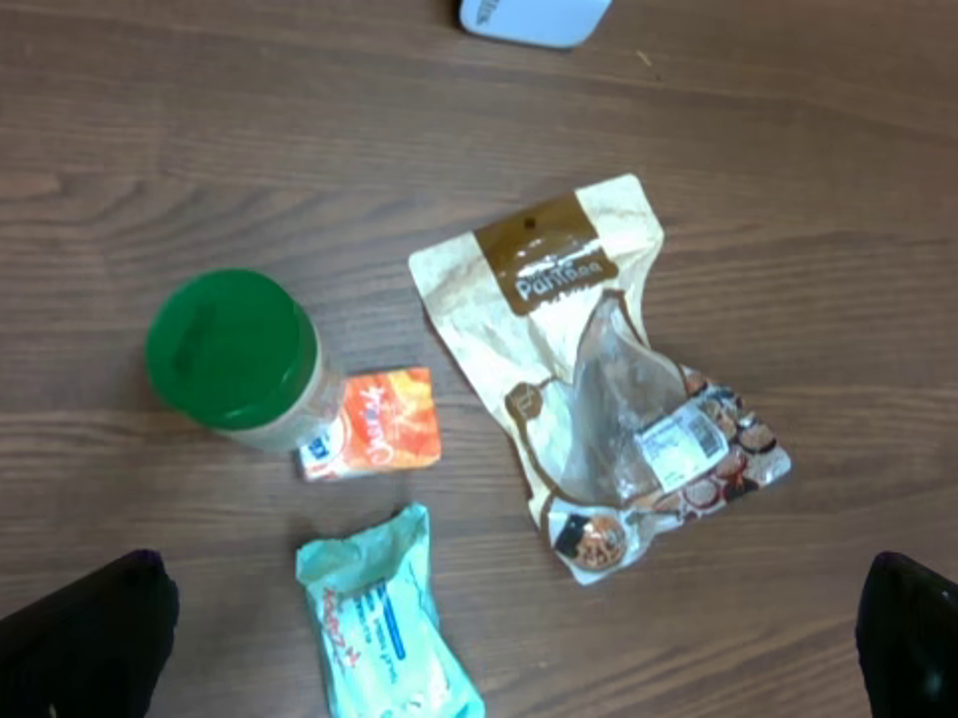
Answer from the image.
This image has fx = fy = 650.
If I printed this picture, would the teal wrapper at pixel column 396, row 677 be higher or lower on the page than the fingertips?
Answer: lower
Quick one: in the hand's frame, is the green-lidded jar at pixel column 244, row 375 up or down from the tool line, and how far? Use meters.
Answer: 0.050 down
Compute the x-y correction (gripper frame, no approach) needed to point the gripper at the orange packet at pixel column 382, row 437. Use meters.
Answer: 0.056 left and 0.116 down
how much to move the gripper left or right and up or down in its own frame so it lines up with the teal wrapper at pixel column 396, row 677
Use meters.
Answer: 0.048 left and 0.222 down
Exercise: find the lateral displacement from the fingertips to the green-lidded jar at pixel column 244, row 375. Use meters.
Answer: 0.100 left
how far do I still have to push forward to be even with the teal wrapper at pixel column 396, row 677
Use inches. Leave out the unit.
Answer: 6.2
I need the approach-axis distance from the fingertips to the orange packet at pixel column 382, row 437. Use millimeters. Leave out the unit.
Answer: 219
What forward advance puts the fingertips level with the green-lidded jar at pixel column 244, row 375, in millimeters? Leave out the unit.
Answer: 164
